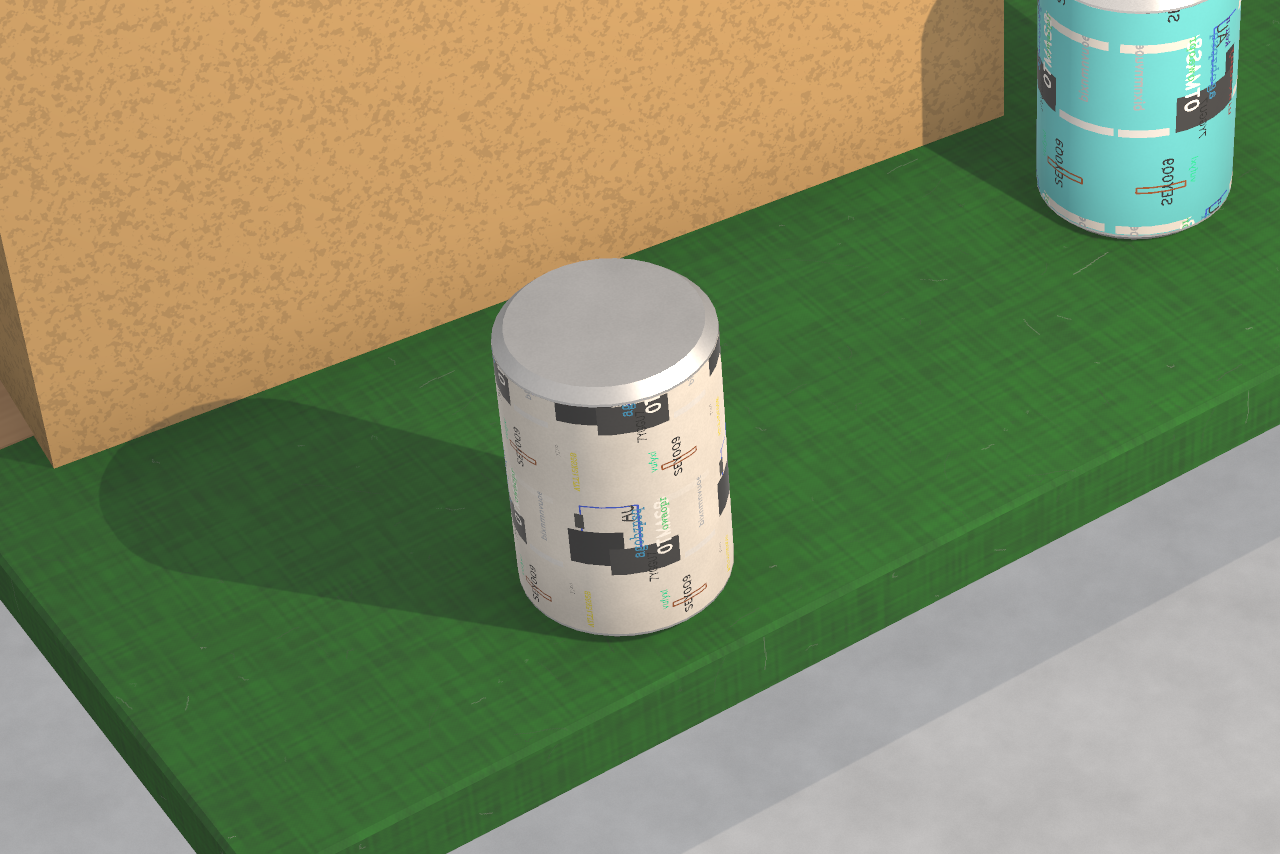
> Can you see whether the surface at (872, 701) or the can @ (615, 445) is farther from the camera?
surface at (872, 701)
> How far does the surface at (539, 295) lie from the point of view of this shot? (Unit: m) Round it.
1.2
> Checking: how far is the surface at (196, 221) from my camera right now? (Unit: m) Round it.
1.3
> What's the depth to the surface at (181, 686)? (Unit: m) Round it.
1.2
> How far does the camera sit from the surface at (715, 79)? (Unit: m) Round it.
1.3
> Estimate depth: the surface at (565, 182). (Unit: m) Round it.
1.3
